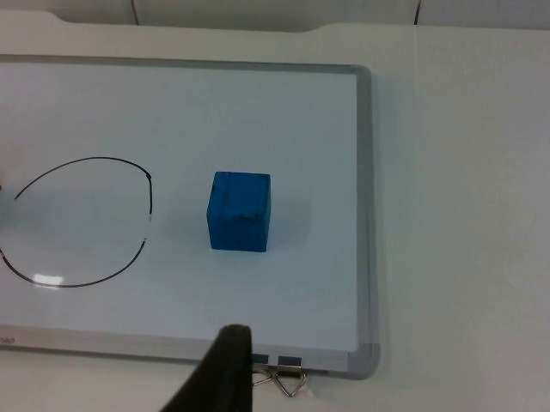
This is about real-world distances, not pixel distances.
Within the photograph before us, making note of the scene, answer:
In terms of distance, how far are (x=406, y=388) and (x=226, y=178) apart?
0.217 metres

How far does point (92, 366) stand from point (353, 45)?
484mm

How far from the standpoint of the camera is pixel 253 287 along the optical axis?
43.2 cm

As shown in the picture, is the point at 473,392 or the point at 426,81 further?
the point at 426,81

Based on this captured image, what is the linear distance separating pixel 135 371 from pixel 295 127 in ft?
0.966

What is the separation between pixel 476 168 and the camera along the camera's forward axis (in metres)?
0.515

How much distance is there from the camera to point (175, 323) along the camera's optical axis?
0.416 m

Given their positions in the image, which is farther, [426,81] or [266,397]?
[426,81]

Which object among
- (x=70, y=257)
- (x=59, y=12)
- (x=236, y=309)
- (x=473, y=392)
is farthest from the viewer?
(x=59, y=12)

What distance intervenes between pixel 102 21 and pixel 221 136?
342 mm

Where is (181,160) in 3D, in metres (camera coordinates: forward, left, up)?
(0.532, 0.094, 0.062)

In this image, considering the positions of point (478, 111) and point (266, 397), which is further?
point (478, 111)

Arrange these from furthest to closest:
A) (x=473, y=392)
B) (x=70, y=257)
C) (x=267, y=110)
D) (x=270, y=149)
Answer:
(x=267, y=110)
(x=270, y=149)
(x=70, y=257)
(x=473, y=392)

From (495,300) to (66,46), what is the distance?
592 mm

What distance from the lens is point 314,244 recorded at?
1.505ft

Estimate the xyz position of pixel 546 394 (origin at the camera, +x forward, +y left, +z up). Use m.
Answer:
(0.373, -0.193, -0.123)

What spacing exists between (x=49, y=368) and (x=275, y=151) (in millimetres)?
284

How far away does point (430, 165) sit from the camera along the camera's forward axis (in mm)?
521

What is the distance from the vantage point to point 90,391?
1.276ft

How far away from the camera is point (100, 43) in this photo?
0.686 m

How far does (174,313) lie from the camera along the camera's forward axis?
421 millimetres

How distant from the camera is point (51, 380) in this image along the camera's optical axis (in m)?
0.396

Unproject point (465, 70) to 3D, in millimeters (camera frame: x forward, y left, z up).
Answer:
(615, -222, 175)
